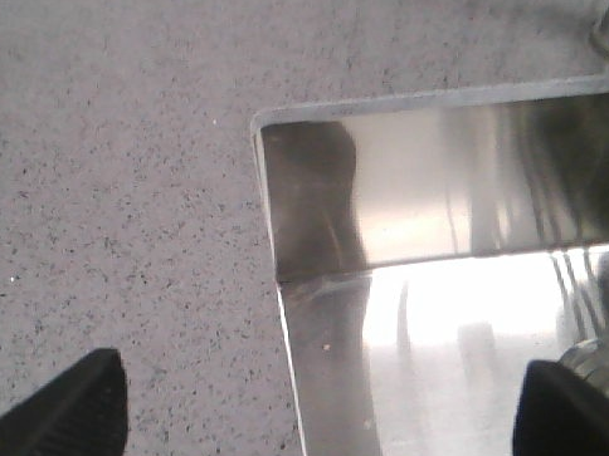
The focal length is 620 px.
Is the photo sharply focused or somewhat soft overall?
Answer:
The photo is somewhat soft overall.
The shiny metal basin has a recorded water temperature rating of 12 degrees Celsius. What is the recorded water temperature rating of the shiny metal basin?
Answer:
12 degrees Celsius
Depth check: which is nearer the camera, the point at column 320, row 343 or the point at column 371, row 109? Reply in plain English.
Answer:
I'd say the point at column 371, row 109.
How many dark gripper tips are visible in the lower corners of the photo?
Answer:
There are two dark gripper tips visible.
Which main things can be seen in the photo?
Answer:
The photo shows a speckled grey surface, a shiny metal basin, parts of round metallic fittings at the right, and dark gripper tips.
